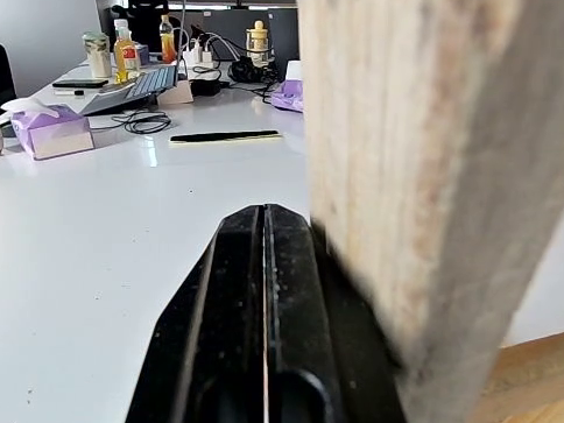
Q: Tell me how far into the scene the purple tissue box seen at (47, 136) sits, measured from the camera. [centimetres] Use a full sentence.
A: Looking through the camera, the purple tissue box seen at (47, 136) is about 58.6 cm away.
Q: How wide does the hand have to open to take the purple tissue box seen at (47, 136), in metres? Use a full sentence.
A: In reality, the purple tissue box seen at (47, 136) is 0.069 m wide.
